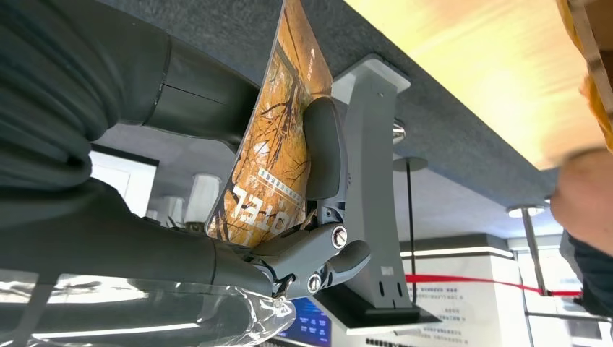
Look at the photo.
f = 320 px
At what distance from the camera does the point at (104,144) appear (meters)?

2.596 meters

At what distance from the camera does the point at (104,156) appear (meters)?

2.640 meters

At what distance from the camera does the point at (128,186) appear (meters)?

2.740 meters

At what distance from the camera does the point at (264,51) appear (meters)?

1.450 meters

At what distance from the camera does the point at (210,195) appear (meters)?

3.180 meters

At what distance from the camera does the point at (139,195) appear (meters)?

2.790 meters

